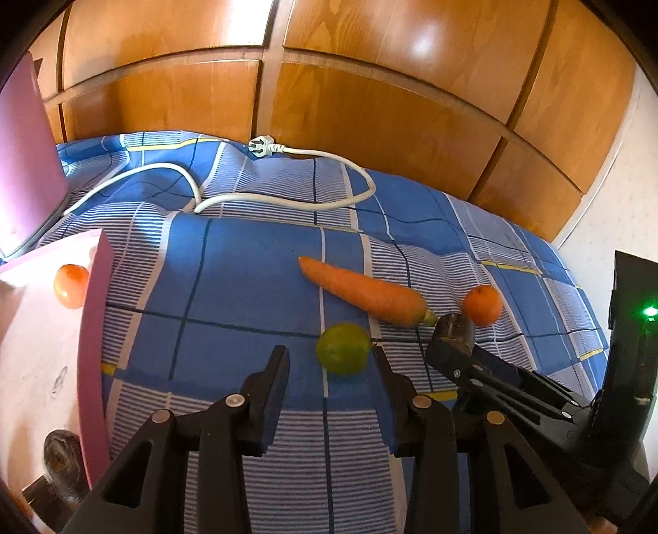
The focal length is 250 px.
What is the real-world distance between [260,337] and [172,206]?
158 millimetres

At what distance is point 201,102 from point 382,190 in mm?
282

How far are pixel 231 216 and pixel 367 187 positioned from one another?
0.562 ft

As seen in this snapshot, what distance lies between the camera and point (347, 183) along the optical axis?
28.8 cm

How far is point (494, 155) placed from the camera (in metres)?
0.330

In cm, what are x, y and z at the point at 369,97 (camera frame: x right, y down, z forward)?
(5.8, -25.7, 26.9)

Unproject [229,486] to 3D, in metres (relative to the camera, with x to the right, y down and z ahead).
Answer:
(-0.023, 0.047, 0.042)

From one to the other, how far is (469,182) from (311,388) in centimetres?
43.5

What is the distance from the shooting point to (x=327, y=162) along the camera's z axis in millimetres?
297

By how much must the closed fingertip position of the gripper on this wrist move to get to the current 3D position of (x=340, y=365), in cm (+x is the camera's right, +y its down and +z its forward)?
(0.8, 1.2, 1.4)

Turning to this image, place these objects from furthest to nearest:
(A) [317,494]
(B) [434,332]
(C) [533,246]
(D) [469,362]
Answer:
(C) [533,246]
(B) [434,332]
(D) [469,362]
(A) [317,494]

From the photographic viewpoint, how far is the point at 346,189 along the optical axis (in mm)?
282

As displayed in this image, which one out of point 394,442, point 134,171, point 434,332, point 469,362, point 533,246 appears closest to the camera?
point 394,442

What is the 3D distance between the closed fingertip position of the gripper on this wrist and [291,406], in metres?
0.041

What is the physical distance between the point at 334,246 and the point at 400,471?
179 millimetres

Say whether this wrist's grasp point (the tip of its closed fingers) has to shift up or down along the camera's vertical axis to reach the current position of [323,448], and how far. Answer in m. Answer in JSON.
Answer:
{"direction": "down", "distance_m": 0.057}

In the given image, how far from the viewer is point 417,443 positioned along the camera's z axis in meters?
0.063

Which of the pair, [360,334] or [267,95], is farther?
[267,95]

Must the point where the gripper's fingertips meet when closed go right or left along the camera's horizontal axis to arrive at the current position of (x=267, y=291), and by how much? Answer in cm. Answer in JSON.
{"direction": "left", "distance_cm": 4.3}

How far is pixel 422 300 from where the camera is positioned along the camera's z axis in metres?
0.180

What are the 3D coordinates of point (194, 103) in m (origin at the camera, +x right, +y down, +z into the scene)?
(-0.182, -0.252, 0.244)

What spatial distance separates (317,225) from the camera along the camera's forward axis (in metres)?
0.243

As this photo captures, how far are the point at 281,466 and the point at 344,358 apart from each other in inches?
2.86

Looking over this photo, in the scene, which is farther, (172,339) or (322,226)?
(322,226)

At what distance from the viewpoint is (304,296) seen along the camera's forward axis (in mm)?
187

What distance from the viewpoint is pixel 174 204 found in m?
0.209
